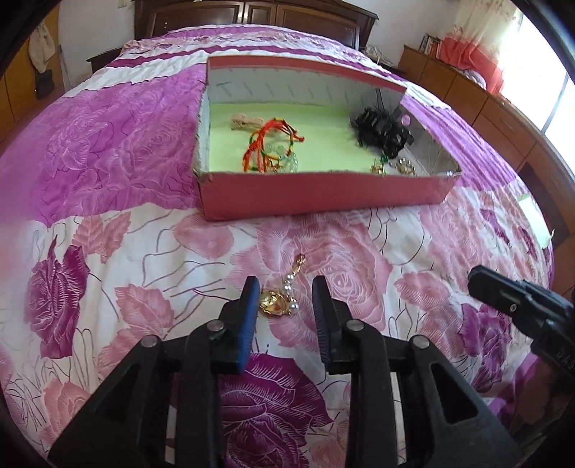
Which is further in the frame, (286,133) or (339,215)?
(286,133)

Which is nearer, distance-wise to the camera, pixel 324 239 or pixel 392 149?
pixel 324 239

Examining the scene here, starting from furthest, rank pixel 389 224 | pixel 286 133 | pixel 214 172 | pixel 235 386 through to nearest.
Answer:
pixel 286 133 → pixel 389 224 → pixel 214 172 → pixel 235 386

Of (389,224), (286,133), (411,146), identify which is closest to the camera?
(389,224)

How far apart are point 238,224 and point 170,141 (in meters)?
0.135

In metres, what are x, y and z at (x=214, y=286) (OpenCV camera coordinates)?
(-0.042, 0.034, 0.126)

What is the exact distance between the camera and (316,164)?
0.706ft

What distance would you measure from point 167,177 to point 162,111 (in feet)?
0.472

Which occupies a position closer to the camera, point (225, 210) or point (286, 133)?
point (225, 210)

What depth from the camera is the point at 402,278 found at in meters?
0.153

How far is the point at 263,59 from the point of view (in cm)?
18.9

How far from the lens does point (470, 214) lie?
22.4cm

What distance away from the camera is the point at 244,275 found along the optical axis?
0.135 m

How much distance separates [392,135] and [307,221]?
0.171 m

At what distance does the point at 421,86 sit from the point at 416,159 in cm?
202.9

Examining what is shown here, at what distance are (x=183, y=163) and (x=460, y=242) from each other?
0.301 metres

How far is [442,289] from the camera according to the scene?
5.86 inches

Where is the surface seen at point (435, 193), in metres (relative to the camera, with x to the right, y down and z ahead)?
(0.164, -0.040, 0.196)

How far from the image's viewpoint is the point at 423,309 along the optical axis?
13.7cm

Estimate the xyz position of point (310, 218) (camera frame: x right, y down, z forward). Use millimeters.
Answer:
(21, -9, 176)

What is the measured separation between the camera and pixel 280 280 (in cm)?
13.9

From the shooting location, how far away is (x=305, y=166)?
210mm

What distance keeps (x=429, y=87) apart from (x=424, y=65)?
259 mm
